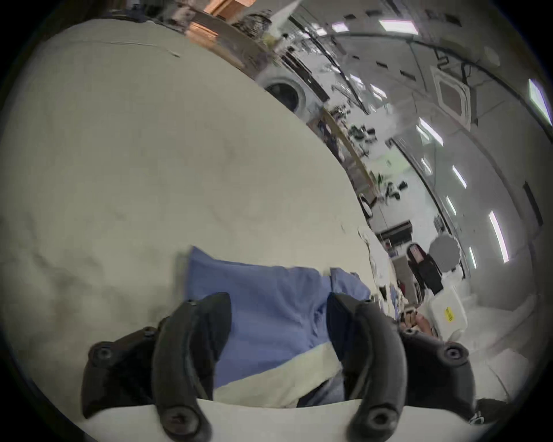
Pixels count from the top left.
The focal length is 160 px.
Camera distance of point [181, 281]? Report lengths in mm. 139 millimetres.
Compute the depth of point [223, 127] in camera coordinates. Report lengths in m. 0.284 metres.
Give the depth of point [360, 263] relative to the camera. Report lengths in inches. 23.0 inches.
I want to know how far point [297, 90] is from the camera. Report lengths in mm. 1102 millimetres.
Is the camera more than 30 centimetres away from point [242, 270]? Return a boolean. False
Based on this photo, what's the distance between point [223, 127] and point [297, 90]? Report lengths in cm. 126.6 centimetres.
